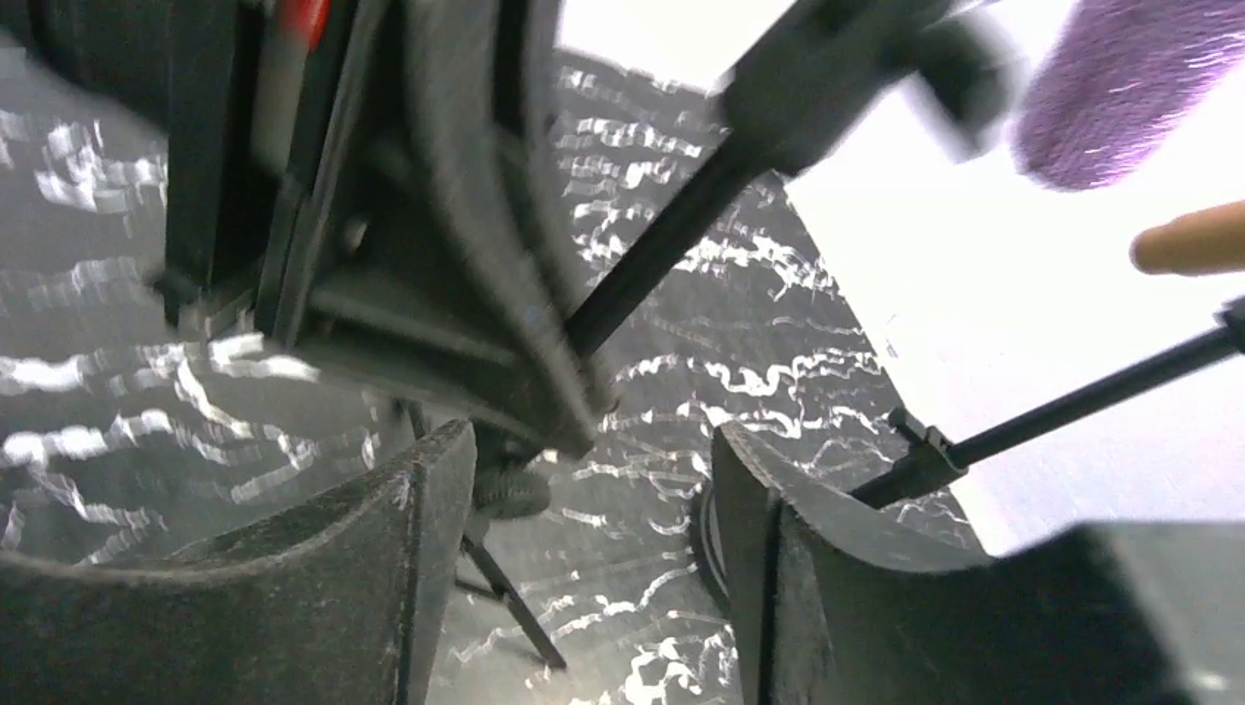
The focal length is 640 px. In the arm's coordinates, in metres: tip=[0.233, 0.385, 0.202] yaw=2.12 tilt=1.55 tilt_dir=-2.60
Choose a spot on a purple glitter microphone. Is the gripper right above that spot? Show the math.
Purple glitter microphone: at (1147, 52)
Where the gripper would land: (384, 636)
Error right in the image ≈ 0.077 m
Error up in the image ≈ 0.060 m
Image right, in the arm's axes = (cos(yaw), sin(yaw)) = (cos(2.12), sin(2.12)) = (-0.522, 0.853)
Image up, in the arm's axes = (-sin(yaw), cos(yaw)) = (-0.853, -0.522)
Move = error right * image right + error up * image up = 0.077 * (-0.522, 0.853) + 0.060 * (-0.853, -0.522) = (-0.091, 0.034) m
Target = tip + move = (0.233, 0.385) + (-0.091, 0.034) = (0.142, 0.419) m
Distance to move = sqrt((-0.091)^2 + 0.034^2) = 0.097 m
Lined up (within 0.02 m)? 0.097 >= 0.02, so no
